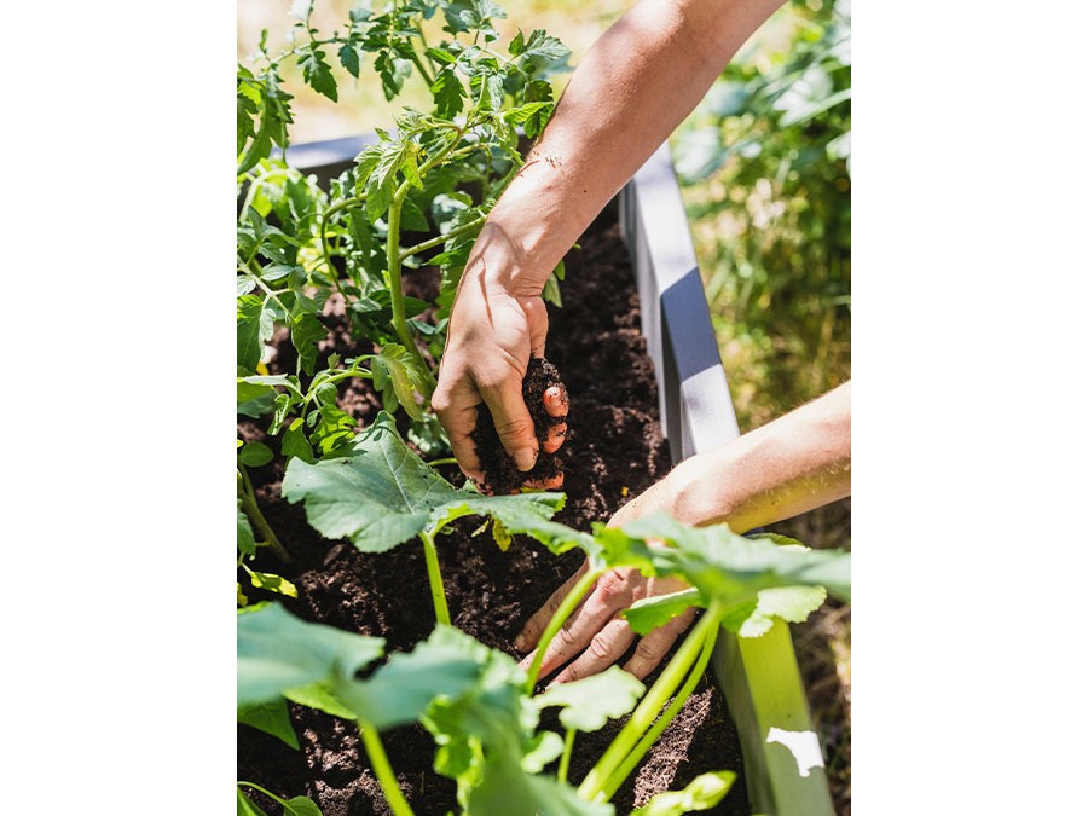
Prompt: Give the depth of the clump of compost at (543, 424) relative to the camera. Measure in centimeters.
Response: 103.8

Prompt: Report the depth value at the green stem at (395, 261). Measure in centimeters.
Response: 106.4

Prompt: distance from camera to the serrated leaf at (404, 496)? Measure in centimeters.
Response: 93.3

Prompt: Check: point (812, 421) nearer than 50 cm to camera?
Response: no

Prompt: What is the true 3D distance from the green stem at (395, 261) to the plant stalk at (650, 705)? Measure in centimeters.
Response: 35.4

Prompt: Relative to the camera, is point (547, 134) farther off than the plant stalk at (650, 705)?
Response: yes

